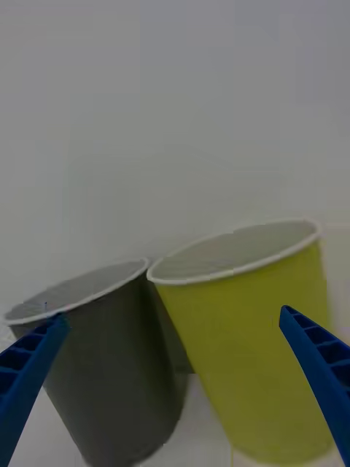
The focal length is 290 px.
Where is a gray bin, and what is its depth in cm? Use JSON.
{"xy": [114, 381], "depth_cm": 33.1}
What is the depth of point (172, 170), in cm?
43.5
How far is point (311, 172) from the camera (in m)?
0.38
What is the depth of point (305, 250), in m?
0.27
